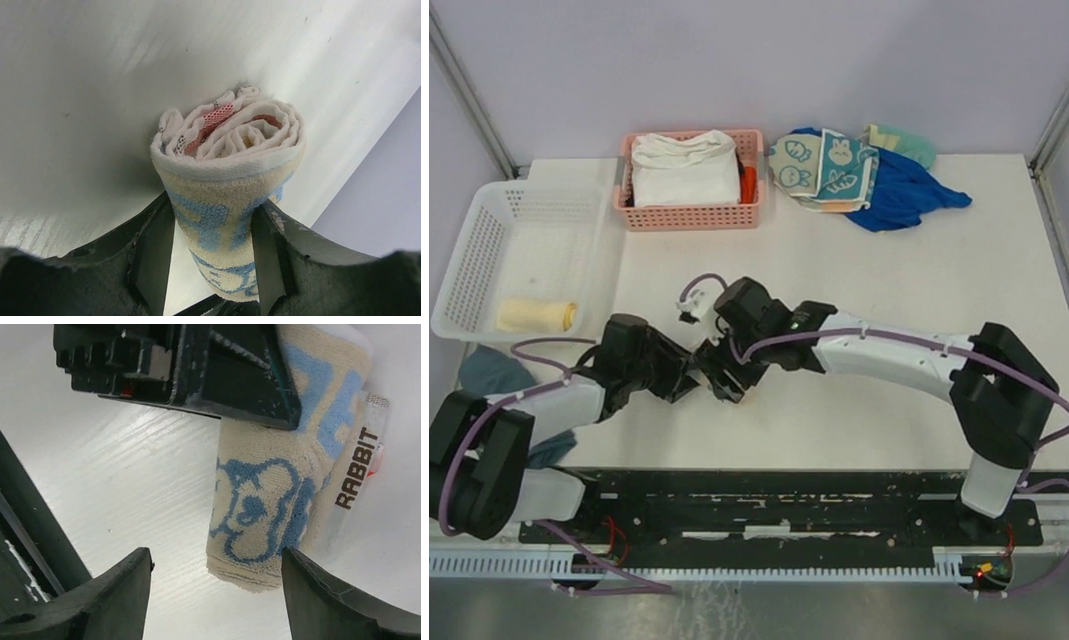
Please find the distance between the small white tag seen at column 358, row 466 and the gripper's fingertips.
Around 0.103 m.
